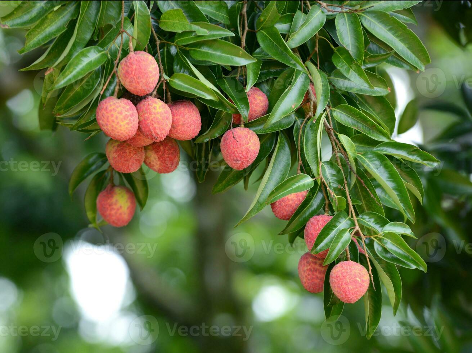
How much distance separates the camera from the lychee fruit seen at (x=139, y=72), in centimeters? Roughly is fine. Approximately 50 cm.
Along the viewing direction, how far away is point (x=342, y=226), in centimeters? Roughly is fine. It's 52 cm away.
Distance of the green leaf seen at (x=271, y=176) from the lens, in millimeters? 559 mm.
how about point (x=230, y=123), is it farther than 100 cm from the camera No
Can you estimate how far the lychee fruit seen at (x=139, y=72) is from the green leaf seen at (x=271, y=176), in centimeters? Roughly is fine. About 14 cm apart.
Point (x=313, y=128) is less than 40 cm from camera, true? No
